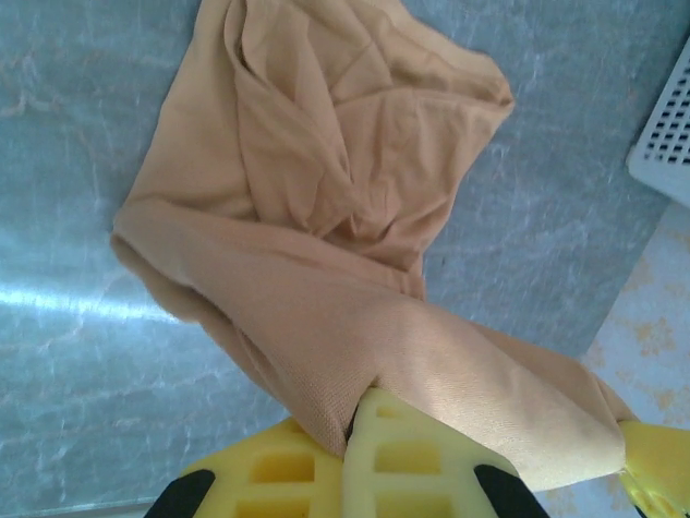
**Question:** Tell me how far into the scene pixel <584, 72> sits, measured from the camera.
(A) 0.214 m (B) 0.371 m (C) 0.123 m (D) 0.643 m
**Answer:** (B) 0.371 m

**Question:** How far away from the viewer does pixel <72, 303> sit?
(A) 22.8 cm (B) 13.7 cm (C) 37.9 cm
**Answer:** (A) 22.8 cm

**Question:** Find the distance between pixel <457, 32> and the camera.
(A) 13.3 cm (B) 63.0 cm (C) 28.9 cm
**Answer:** (C) 28.9 cm

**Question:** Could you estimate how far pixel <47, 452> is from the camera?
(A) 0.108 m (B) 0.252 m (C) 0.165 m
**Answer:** (B) 0.252 m

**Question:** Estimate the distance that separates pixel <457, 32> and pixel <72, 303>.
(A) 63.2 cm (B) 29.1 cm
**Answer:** (B) 29.1 cm

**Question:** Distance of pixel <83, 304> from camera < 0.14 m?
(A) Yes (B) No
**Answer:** (B) No

